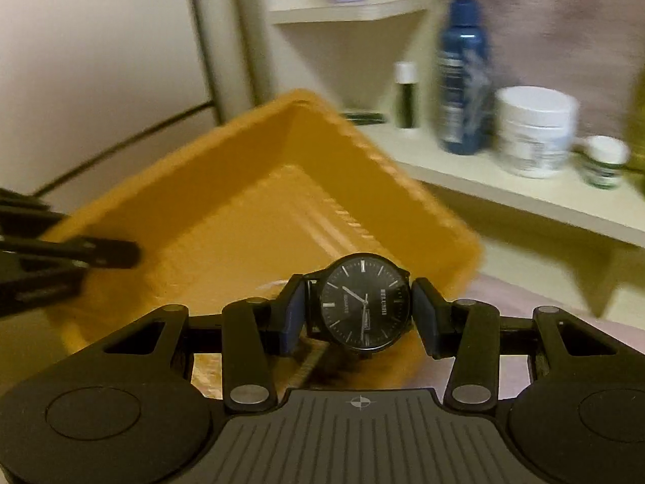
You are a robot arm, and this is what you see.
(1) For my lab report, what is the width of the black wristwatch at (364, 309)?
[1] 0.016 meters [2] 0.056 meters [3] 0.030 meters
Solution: 3
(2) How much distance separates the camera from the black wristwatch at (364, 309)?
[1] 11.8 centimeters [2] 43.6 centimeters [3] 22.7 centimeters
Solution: 1
